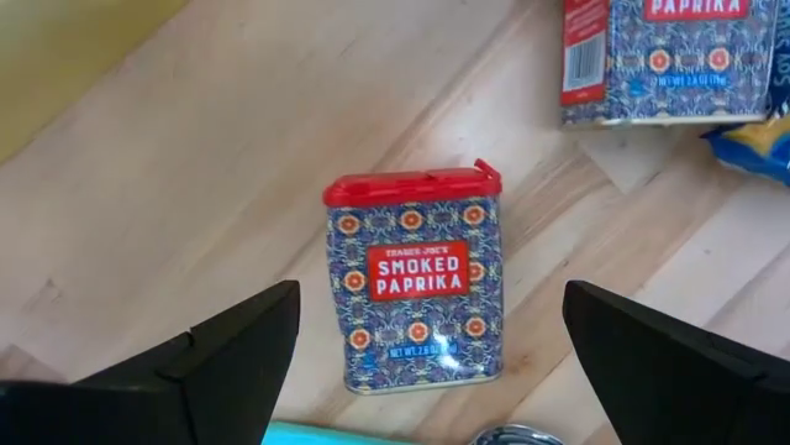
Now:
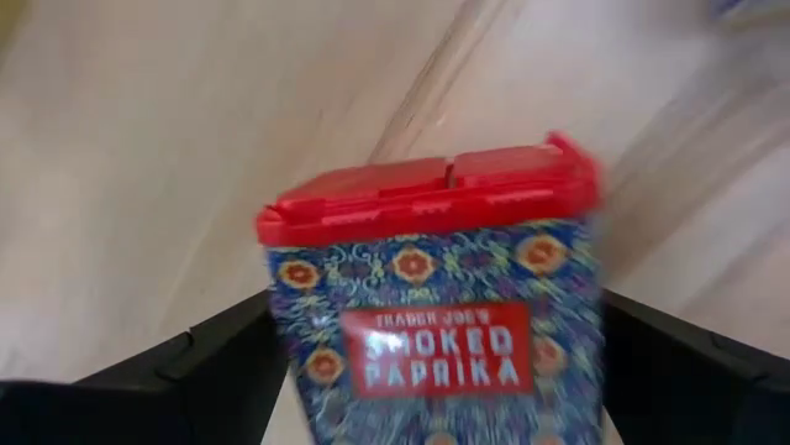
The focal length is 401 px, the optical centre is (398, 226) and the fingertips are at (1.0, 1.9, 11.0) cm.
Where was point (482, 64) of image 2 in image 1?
[442, 129]
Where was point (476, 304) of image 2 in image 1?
[441, 243]
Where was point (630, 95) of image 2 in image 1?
[520, 154]
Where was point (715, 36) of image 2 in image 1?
[562, 133]
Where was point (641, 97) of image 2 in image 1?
[525, 156]
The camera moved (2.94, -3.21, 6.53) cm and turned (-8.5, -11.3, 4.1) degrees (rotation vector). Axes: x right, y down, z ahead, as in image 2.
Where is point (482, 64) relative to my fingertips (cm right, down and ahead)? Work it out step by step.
Match in image 1: (442, 129)
Lens distortion: small
Without the rotation = (442, 129) rotated by (8.5, 11.3, -4.1) degrees = (519, 51)
Disparity in x = 519 − 482 = 37 px
Pixels from centre = 519 − 398 = 121 px
Depth = (focal length × move right − pixels from centre × move ahead) / disparity = (401 × 2.94 − 121 × 6.53) / 37 = (1178.94 − 790.13) / 37 = 388.81 / 37 = 10.5 cm
Right of the camera = (x − centre x) × depth / focal length = (482 − 398) × 10.5 / 401 = 2.2 cm
Down from the camera = (y − centre y) × depth / focal length = (64 − 226) × 10.5 / 401 = -4.2 cm
From the fingertips = (right, down, depth) − fingertips = (2.2, -4.2, 10.5) − (1.0, 1.9, 11.0) = (1.2, -6.1, -0.5) cm
Would the fingertips close on that exact spot? no
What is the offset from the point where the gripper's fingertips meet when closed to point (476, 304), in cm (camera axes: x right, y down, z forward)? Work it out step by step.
Match in image 1: (441, 243)
Lens distortion: small
Without the rotation = (441, 243) rotated by (8.5, 11.3, -4.1) degrees = (523, 176)
Disparity in y = 176 − 304 = -128 px
Pixels from centre = 176 − 226 = -50 px
Depth = (focal length × move down − pixels from centre × move ahead) / disparity = (401 × (-3.21) − (-50) × 6.53) / (-128) = (-1287.21 − (-326.5)) / (-128) = -960.71 / (-128) = 7.5 cm
Right of the camera = (x − centre x) × depth / focal length = (476 − 398) × 7.5 / 401 = 1.5 cm
Down from the camera = (y − centre y) × depth / focal length = (304 − 226) × 7.5 / 401 = 1.5 cm
From the fingertips = (right, down, depth) − fingertips = (1.5, 1.5, 7.5) − (1.0, 1.9, 11.0) = (0.5, -0.4, -3.5) cm
Would the fingertips close on that exact spot? maybe
